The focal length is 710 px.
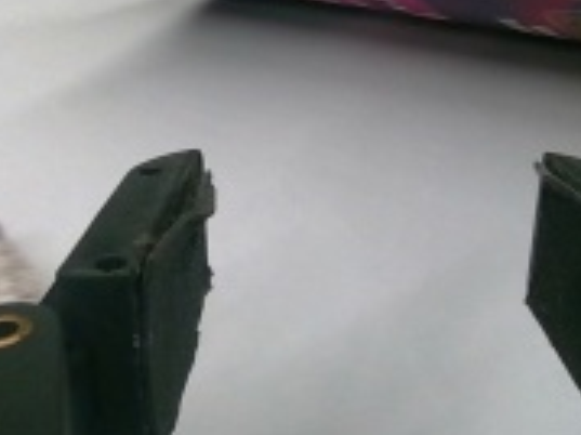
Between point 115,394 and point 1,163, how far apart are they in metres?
0.141

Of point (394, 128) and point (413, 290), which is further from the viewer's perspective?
point (394, 128)

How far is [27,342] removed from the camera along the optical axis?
6.6cm

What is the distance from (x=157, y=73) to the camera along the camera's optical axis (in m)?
0.220

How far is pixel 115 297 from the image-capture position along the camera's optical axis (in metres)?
0.072

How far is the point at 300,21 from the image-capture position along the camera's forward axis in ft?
0.773

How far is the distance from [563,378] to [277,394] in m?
0.062

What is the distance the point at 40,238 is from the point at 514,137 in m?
0.132

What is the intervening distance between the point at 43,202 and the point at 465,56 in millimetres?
135

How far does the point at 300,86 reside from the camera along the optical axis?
0.215 m

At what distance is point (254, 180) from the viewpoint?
19.2cm

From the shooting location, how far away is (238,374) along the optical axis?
157mm

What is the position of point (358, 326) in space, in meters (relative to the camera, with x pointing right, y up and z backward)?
(0.016, -0.025, -0.164)

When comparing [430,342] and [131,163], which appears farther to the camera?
[131,163]

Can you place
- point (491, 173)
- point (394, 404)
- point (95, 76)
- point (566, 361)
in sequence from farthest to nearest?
point (95, 76) → point (491, 173) → point (394, 404) → point (566, 361)

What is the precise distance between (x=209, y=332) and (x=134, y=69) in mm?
98

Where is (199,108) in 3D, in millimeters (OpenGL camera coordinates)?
(-27, 33, -210)

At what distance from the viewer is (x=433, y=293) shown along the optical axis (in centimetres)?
16.9

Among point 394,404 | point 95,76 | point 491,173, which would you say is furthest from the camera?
point 95,76

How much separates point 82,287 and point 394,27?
18.4 centimetres

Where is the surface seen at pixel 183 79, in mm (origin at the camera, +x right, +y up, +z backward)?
(-33, 43, -218)

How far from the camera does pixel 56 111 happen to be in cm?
21.0
